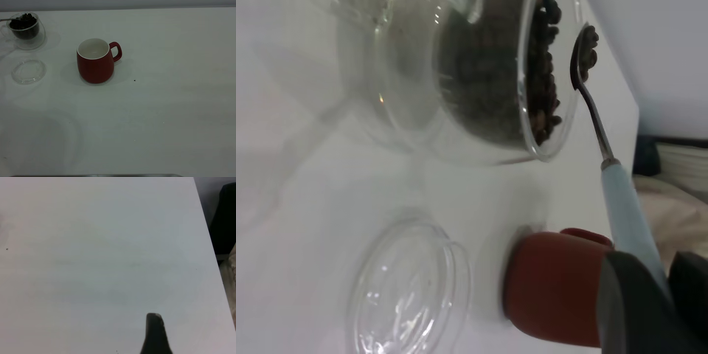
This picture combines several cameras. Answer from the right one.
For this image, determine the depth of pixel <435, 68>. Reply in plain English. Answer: Pixel <435, 68> appears at a camera distance of 219 mm.
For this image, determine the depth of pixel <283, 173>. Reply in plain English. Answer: Pixel <283, 173> appears at a camera distance of 177 mm.
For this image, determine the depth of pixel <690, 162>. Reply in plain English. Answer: Pixel <690, 162> appears at a camera distance of 1322 mm.
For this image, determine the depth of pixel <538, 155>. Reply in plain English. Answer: Pixel <538, 155> appears at a camera distance of 206 mm.
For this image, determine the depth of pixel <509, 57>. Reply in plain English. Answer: Pixel <509, 57> appears at a camera distance of 183 mm.
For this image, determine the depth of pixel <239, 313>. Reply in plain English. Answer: Pixel <239, 313> appears at a camera distance of 166 mm.
